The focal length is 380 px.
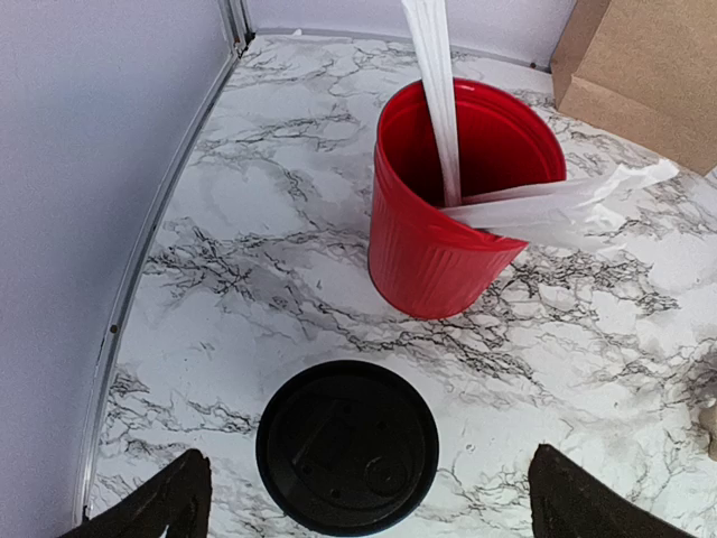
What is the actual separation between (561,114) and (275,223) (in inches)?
14.46

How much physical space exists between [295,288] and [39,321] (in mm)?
218

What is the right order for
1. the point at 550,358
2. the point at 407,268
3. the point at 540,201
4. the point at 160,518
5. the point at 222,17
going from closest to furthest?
the point at 160,518
the point at 540,201
the point at 407,268
the point at 550,358
the point at 222,17

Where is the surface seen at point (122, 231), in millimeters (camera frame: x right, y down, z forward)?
(-237, -44, 316)

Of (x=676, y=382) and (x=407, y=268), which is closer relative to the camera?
(x=407, y=268)

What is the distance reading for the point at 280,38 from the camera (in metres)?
0.44

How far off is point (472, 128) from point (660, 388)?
0.30 metres

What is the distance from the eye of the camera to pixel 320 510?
0.15 metres

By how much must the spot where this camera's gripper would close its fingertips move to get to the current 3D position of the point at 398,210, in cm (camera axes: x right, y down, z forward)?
(1.5, -8.6, 9.3)

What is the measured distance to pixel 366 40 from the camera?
0.44m

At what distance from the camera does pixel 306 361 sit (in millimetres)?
291

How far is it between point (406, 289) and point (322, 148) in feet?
0.62

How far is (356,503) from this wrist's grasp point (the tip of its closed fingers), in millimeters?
75

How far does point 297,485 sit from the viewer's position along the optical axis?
152 millimetres

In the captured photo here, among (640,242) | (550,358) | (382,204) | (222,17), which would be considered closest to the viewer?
(382,204)

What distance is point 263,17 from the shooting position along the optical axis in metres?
0.46

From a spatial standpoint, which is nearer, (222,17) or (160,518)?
(160,518)

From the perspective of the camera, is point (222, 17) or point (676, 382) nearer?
point (676, 382)

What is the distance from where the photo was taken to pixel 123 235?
1.049 ft

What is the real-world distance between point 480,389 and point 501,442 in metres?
0.05

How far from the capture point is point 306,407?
164 millimetres

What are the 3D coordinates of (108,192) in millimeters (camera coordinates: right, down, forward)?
(-238, -78, 289)

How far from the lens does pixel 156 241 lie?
1.079ft

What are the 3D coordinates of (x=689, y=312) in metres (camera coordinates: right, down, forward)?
(0.354, 0.039, 0.308)

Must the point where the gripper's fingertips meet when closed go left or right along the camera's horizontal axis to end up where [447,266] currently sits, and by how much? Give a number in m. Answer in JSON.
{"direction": "right", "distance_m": 0.044}

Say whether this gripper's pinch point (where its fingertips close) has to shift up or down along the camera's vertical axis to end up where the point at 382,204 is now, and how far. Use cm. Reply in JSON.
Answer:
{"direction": "up", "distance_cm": 9.2}

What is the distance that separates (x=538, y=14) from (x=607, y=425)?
49.5 cm
